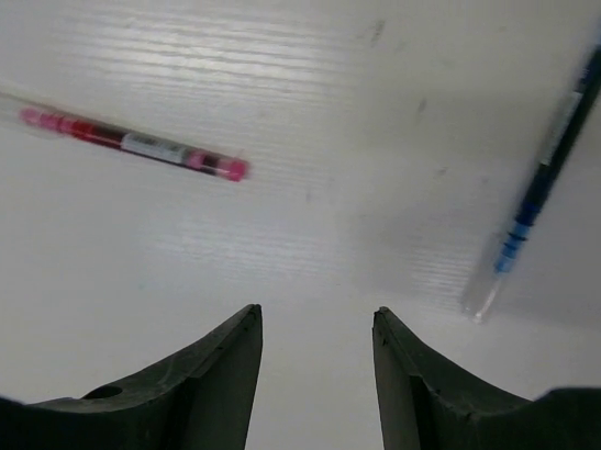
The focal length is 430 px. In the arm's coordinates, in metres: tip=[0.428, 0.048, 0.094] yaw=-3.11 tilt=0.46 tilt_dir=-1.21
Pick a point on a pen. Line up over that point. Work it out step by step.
Pen: at (482, 290)
Going straight down, the gripper lands at: (346, 234)
Gap right in the image ≈ 0.070 m
Gap up in the image ≈ -0.026 m
Image right, in the arm's axes = (cos(yaw), sin(yaw)) = (cos(-3.11), sin(-3.11)) = (-1.000, -0.032)
Image up, in the arm's axes = (-sin(yaw), cos(yaw)) = (0.032, -1.000)
Move = gap right × image right + gap up × image up = 0.070 × (-1.000, -0.032) + (-0.026) × (0.032, -1.000) = (-0.071, 0.024) m
New position = tip + move = (0.428, 0.048) + (-0.071, 0.024) = (0.357, 0.072) m
Distance to move = √((-0.071)² + 0.024²) = 0.075 m
Already lined up (within 0.02 m)? 0.075 ≥ 0.02, so no
